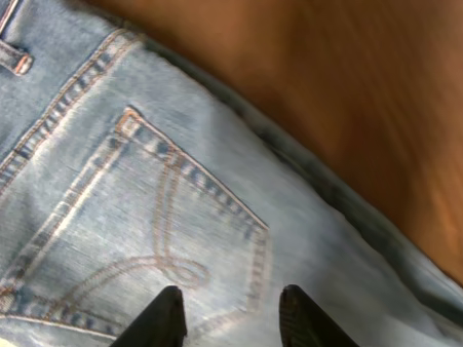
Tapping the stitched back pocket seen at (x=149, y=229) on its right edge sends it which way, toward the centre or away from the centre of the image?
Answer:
away from the centre
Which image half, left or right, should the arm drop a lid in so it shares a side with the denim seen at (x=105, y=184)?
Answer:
left
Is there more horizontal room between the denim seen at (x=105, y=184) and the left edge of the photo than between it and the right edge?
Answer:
no
